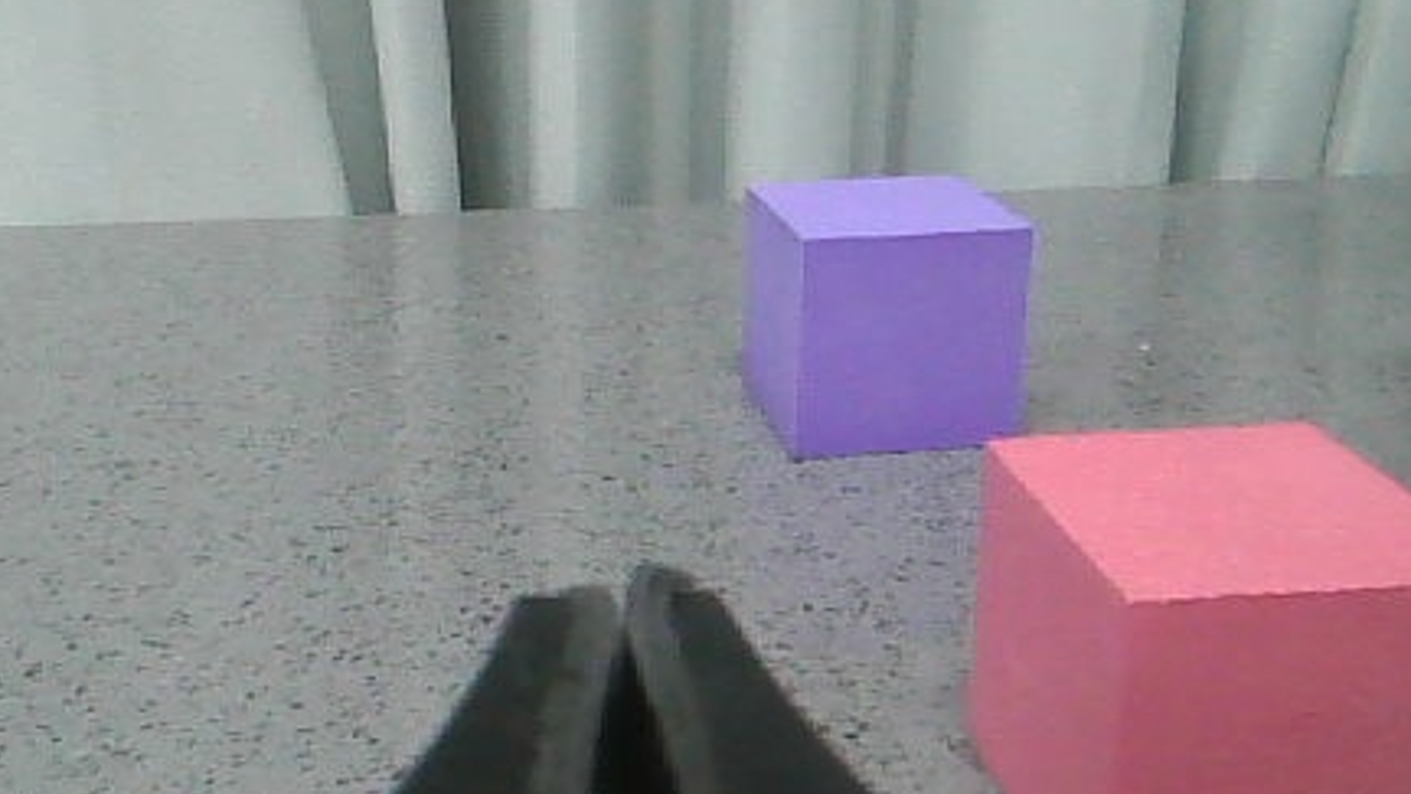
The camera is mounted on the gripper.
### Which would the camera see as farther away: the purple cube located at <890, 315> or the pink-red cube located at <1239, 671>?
the purple cube

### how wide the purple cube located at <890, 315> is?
7.7 centimeters

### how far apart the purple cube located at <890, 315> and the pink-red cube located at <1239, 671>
18.4 centimeters

